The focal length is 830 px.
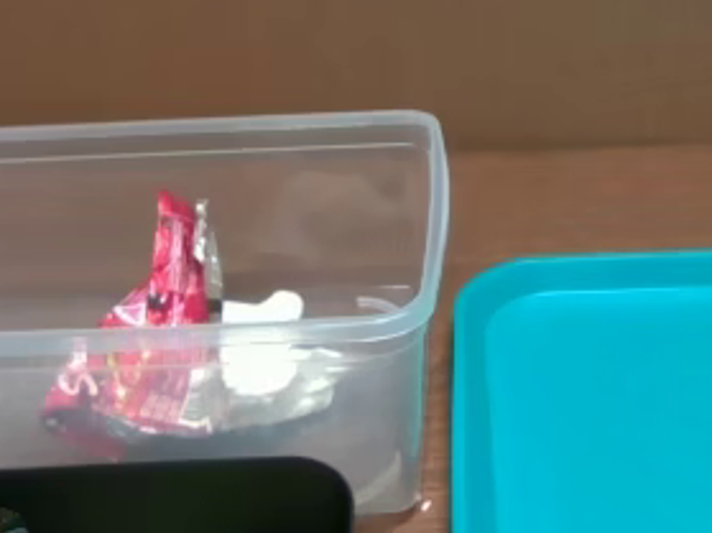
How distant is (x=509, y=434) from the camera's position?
343 mm

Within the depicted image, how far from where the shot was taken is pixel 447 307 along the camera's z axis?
0.432 meters

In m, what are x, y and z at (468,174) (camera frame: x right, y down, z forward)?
(0.080, -0.064, 0.577)

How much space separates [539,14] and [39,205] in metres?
0.340

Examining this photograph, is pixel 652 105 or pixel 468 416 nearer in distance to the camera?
pixel 468 416

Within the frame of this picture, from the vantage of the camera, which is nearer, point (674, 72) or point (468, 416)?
point (468, 416)

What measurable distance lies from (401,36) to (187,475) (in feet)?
1.274

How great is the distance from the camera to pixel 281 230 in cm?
44.3

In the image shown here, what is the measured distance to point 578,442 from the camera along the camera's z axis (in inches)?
13.17

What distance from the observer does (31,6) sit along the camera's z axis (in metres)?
0.626

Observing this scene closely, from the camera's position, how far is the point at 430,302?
0.863ft

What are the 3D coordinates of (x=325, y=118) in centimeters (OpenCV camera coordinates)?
(-1.4, -7.3, 41.3)

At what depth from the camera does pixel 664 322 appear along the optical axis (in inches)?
15.63

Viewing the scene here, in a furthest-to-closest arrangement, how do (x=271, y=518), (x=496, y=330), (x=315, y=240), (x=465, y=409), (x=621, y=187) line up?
(x=621, y=187)
(x=315, y=240)
(x=496, y=330)
(x=465, y=409)
(x=271, y=518)

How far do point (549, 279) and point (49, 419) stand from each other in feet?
0.821

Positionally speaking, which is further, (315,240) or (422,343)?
(315,240)

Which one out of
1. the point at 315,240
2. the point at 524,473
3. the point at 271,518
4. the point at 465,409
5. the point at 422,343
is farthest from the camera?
the point at 315,240

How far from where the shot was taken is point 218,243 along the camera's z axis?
1.480 feet

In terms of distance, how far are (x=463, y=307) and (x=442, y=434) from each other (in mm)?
78

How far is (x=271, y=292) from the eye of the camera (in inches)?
18.04

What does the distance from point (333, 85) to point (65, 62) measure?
8.06 inches

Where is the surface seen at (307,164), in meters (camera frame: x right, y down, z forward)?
(-0.023, -0.051, 0.420)

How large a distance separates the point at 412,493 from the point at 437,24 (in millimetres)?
368
